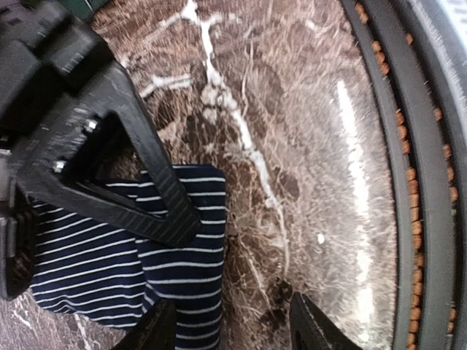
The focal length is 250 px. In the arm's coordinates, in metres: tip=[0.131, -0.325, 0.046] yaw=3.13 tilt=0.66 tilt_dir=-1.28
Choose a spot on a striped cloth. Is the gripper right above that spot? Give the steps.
Striped cloth: pixel (104, 273)
Going straight down, the gripper lands at: (247, 289)
Error right in the image ≈ -0.077 m
Error up in the image ≈ 0.007 m
Image right, in the arm's axes = (cos(yaw), sin(yaw)) = (cos(3.13), sin(3.13)) = (-1.000, 0.012)
Image up, in the arm's axes = (-sin(yaw), cos(yaw)) = (-0.012, -1.000)
Move = error right × image right + error up × image up = -0.077 × (-1.000, 0.012) + 0.007 × (-0.012, -1.000) = (0.077, -0.008) m
Target = tip + move = (0.131, -0.325) + (0.077, -0.008) = (0.208, -0.333) m
Length of the move = √(0.077² + (-0.008)²) = 0.077 m
Lined up (within 0.02 m)? 0.077 ≥ 0.02, so no
